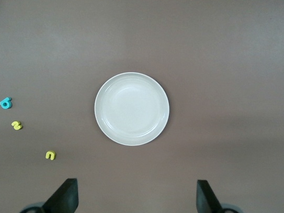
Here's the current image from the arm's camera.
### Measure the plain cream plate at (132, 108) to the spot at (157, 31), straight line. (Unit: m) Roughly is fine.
0.21 m

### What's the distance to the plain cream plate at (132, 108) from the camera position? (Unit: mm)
557 mm

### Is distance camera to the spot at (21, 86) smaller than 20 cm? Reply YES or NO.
NO

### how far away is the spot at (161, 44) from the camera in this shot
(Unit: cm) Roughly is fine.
53 cm

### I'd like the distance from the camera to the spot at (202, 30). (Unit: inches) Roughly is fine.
20 in

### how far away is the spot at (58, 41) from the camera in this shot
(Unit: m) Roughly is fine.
0.55 m

